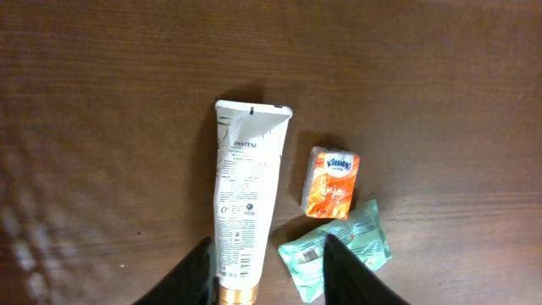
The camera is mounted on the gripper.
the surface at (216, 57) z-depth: 26.5 centimetres
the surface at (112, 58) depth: 24.6 centimetres
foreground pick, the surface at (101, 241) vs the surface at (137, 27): the surface at (137, 27)
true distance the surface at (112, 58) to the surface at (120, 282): 23.3 centimetres
